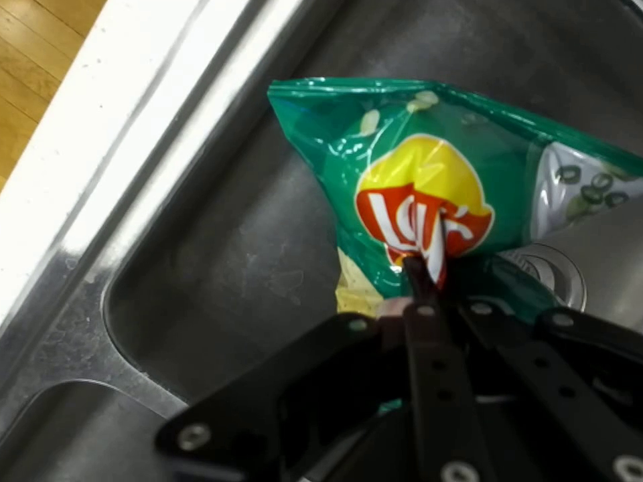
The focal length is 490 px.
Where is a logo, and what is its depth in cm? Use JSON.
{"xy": [423, 209], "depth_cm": 14.2}
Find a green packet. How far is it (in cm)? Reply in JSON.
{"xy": [456, 176], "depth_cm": 13.9}
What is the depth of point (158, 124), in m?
0.272
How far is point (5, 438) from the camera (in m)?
0.370
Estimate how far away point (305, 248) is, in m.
0.434
